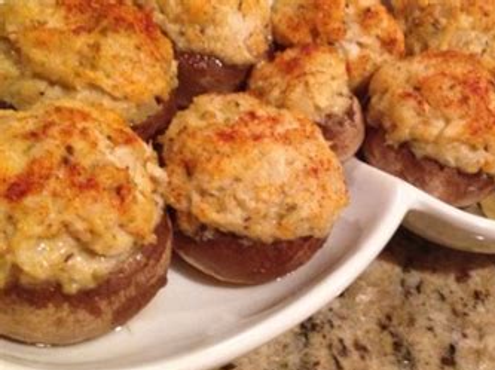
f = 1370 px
Q: What would you say the width of the appetizer at column 250, row 187 is, in inches? Format: JSON
A: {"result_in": 2.0}
Q: How far is the appetizer at column 250, row 187 to the brown mushroom skin at column 244, row 256, in inches? Format: JSON
A: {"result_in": 0.7}
Q: How far does the brown mushroom skin at column 244, row 256 lie from the point of view of this shot, in inches? Format: JSON
A: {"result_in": 13.7}
